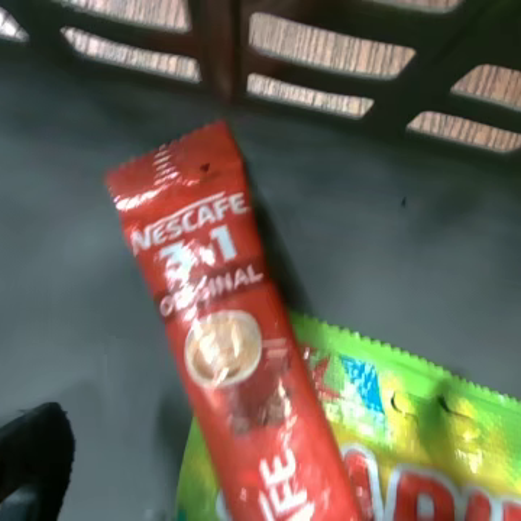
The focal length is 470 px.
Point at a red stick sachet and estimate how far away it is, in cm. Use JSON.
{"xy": [180, 190], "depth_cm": 11.9}
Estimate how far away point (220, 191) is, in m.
0.119
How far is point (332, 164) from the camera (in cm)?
12.6
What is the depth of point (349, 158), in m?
0.125
